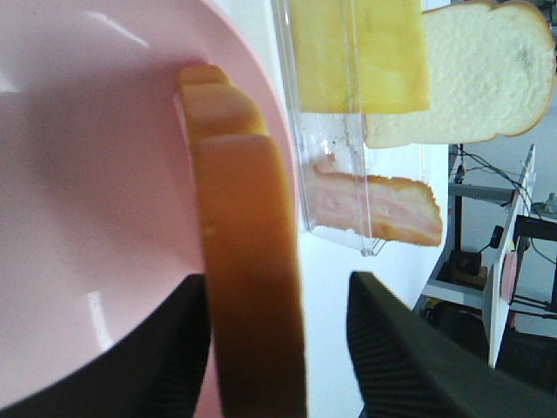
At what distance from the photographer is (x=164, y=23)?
0.168m

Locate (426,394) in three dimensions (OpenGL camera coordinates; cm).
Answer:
(2.6, -3.6, -7.6)

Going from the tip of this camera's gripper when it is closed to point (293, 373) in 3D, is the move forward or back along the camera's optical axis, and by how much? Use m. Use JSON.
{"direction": "back", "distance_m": 0.030}

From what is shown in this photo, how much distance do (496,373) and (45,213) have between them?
14.3cm

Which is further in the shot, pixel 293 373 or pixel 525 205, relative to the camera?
pixel 525 205

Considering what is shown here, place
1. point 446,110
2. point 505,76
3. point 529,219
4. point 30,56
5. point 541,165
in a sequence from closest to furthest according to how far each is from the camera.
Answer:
point 30,56 → point 505,76 → point 446,110 → point 529,219 → point 541,165

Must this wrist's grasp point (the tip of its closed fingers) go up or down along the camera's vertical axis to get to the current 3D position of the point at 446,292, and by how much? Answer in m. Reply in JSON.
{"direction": "down", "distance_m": 0.397}

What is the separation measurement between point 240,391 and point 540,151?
3838 mm

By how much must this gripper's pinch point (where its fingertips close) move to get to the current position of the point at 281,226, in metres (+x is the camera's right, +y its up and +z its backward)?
(0.001, 0.024, 0.028)

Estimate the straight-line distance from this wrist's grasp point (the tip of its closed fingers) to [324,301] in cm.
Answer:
24.9

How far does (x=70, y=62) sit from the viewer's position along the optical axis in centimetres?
15.0

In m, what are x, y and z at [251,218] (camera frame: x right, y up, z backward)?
(-0.005, -0.006, -0.092)

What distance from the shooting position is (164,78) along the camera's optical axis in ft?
0.599

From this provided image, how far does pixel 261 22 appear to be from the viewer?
0.812ft

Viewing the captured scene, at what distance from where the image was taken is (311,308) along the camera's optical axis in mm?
341

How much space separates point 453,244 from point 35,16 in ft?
14.737

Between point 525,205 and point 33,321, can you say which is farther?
point 525,205

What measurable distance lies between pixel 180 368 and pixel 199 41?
131mm

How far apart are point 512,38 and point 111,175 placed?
273 mm

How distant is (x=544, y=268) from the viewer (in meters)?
2.442

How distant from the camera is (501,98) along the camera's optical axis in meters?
0.310

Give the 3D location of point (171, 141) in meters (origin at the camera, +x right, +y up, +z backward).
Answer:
(-0.047, 0.022, -0.193)

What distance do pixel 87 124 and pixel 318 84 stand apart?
144 mm

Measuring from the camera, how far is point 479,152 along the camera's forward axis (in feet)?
11.494

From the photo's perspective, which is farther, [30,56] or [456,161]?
[456,161]

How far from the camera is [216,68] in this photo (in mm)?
180

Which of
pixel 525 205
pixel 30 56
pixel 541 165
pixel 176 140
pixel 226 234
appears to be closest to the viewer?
pixel 226 234
